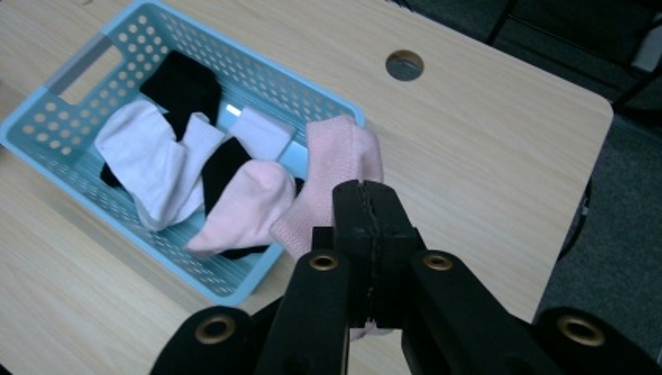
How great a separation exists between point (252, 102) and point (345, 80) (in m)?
0.120

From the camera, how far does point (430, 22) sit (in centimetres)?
45.6

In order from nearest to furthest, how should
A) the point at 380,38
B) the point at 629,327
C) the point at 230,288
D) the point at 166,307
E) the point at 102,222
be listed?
the point at 230,288 → the point at 166,307 → the point at 102,222 → the point at 380,38 → the point at 629,327

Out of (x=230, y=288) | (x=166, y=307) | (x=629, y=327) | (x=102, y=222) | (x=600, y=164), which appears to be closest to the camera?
(x=230, y=288)

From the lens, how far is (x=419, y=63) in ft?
1.457

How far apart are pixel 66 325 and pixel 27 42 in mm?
387

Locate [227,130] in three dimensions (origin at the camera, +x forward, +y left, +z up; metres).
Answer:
(0.406, 0.124, 0.068)

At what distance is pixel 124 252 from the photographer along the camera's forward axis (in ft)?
1.186

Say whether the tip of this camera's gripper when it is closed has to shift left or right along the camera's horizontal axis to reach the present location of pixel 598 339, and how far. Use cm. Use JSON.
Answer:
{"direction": "right", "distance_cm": 3.5}

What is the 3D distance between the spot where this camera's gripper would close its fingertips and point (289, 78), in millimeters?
257

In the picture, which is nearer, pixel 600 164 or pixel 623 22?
pixel 600 164

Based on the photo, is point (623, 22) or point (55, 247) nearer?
point (55, 247)

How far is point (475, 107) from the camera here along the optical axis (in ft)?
1.351

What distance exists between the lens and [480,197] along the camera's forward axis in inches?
14.78

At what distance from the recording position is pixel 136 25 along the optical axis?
377 millimetres

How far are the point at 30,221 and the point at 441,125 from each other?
0.480 metres

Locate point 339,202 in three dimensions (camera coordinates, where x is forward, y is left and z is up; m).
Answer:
(0.095, -0.003, -0.004)

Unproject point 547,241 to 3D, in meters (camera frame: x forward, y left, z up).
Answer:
(0.358, -0.230, -0.058)

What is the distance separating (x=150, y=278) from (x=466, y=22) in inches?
51.37

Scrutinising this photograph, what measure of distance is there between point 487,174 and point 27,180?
530 mm

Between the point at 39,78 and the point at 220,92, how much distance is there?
0.251 meters

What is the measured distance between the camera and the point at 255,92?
406 millimetres

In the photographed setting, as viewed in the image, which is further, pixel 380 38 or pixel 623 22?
pixel 623 22

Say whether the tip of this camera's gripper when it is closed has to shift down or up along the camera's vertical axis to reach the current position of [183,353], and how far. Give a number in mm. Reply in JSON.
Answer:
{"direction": "down", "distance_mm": 19}

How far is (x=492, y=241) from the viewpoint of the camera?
0.360 meters

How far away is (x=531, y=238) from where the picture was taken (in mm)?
360

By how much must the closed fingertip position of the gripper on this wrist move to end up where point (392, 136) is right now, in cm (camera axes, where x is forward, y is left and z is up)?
(28.9, -6.5, 6.6)
